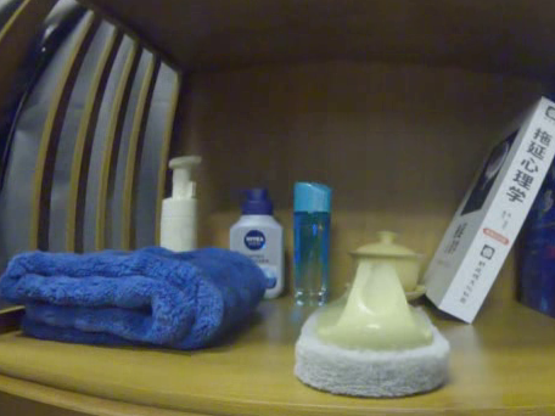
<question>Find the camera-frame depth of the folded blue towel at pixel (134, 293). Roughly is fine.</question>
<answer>0.22 meters.</answer>
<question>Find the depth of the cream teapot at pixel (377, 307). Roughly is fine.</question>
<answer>0.17 meters.</answer>
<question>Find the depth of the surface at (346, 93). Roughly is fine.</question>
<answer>0.52 meters.</answer>
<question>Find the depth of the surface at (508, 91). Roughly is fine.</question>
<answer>0.47 meters.</answer>
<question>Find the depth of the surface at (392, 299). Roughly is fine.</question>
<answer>0.17 meters.</answer>
